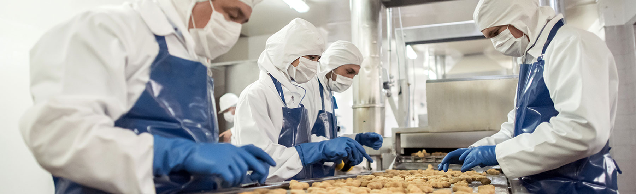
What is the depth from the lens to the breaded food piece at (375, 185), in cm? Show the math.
Edges: (367, 185), (383, 185)
Actual size across the line of sight ≈ 6.4 cm
Apparent size = 383 - 367 = 16 px
Focal length ≈ 380 px
Depth = focal length × actual size / apparent size = 380 × 6.4 / 16 = 152.0 cm
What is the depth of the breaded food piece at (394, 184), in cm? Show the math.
Edges: (384, 184), (403, 184)
Actual size across the line of sight ≈ 7.0 cm
Apparent size = 403 - 384 = 19 px
Depth = focal length × actual size / apparent size = 380 × 7.0 / 19 = 140.0 cm
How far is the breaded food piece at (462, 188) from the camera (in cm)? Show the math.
Edges: (452, 188), (472, 189)
Actual size across the line of sight ≈ 6.9 cm
Apparent size = √((472 - 452)² + (189 - 188)²) = 20 px
Depth = focal length × actual size / apparent size = 380 × 6.9 / 20 = 131.1 cm
